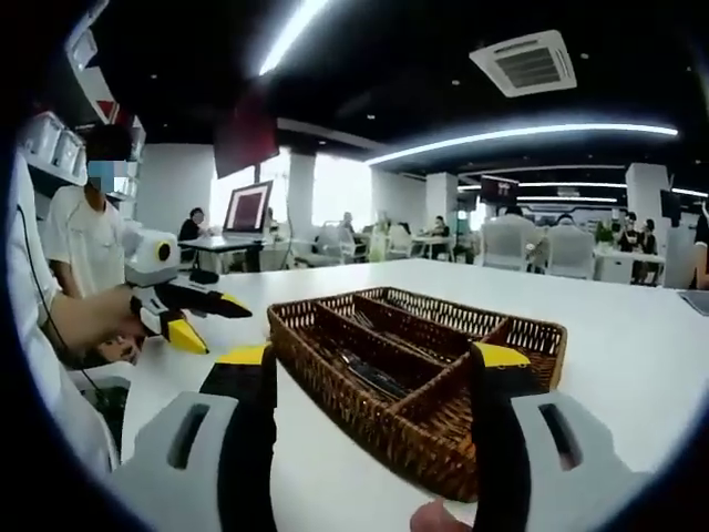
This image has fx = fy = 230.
pixel (x=474, y=146) camera range (cm) = 383
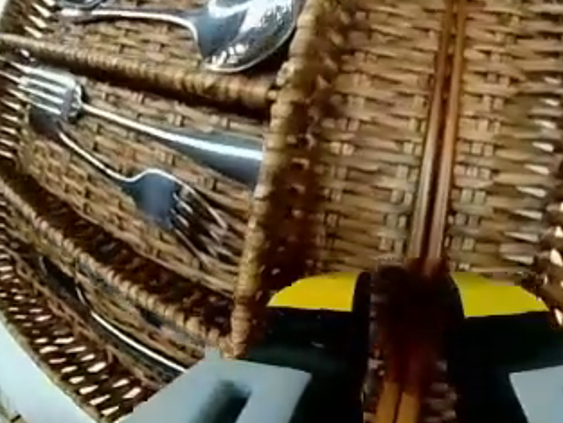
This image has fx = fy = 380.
pixel (x=247, y=148) camera range (cm) = 15
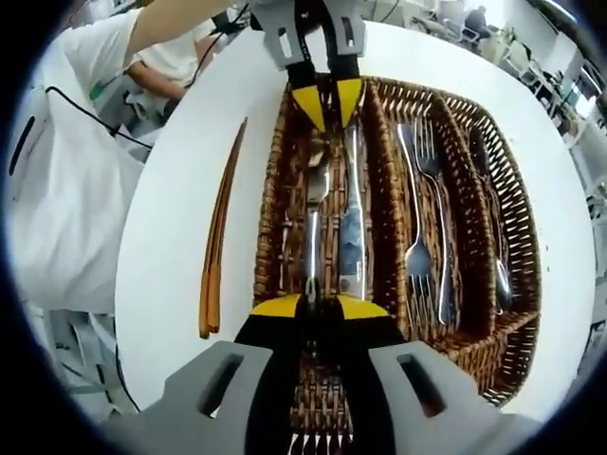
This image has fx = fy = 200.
pixel (x=224, y=174) camera range (cm) = 19
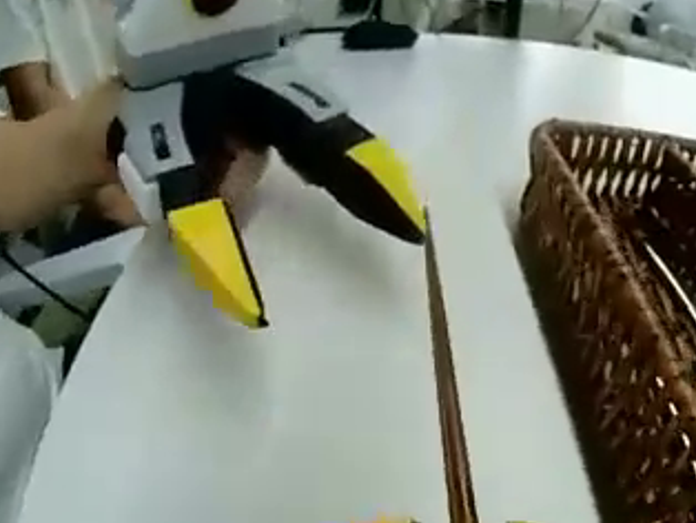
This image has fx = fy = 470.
pixel (x=63, y=470) camera range (cm) = 14
